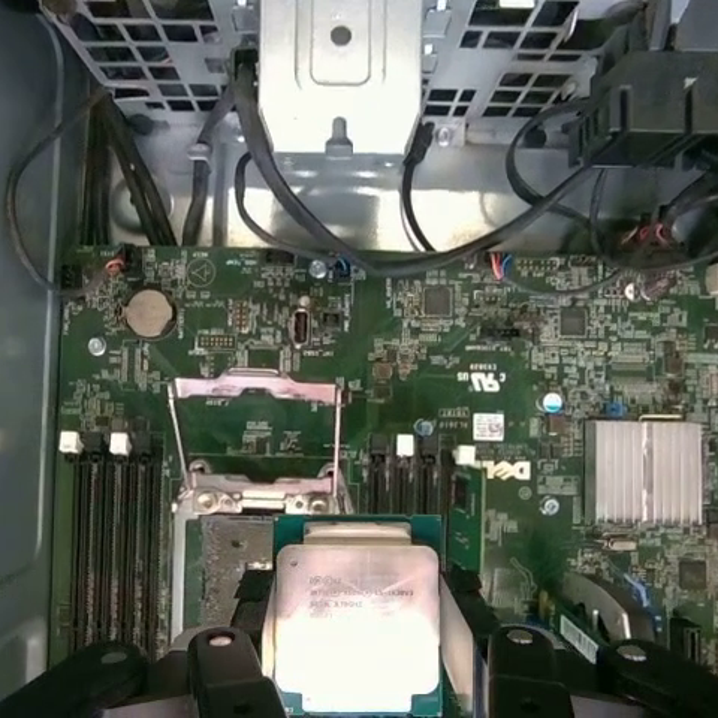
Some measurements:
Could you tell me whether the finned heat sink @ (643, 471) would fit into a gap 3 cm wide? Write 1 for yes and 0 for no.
0
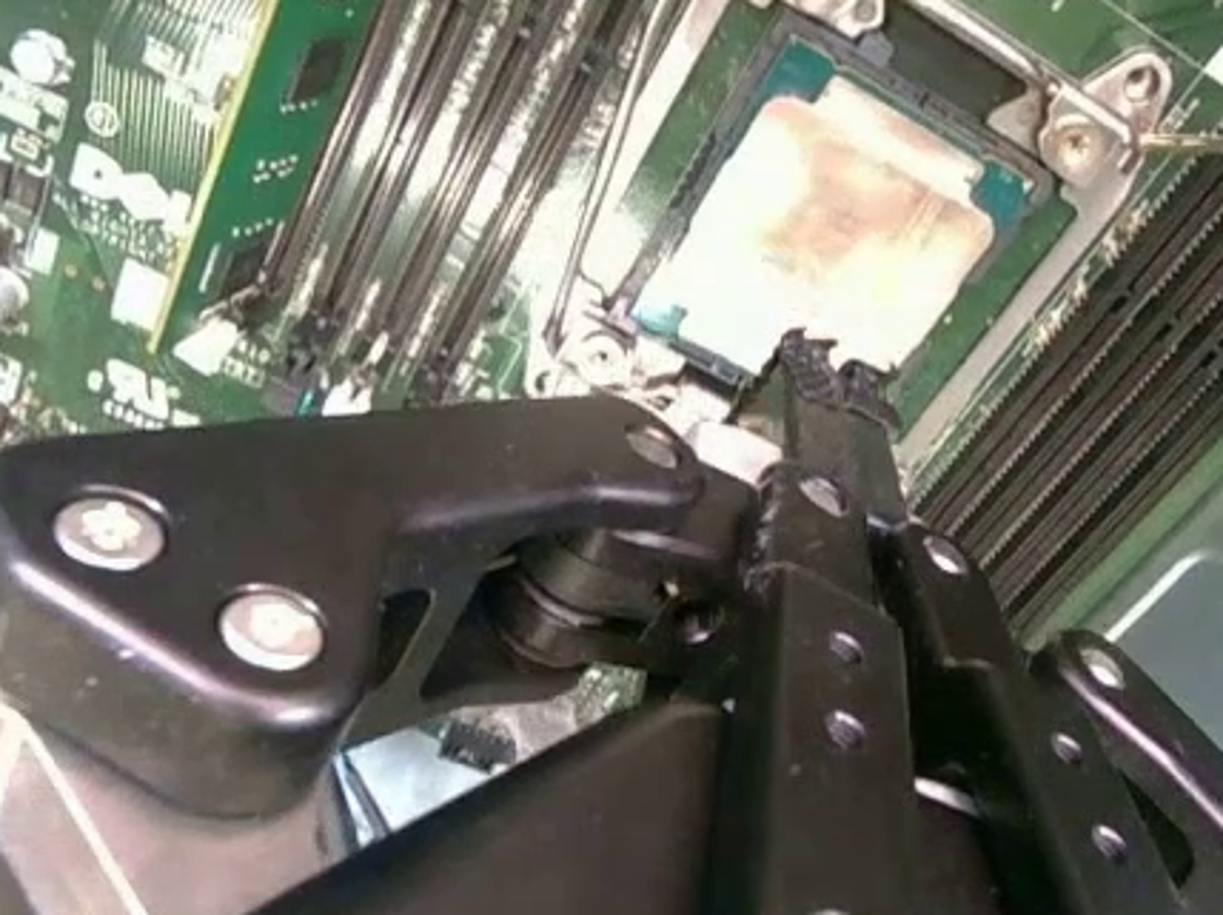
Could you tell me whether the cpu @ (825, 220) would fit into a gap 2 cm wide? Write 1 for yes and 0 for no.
0
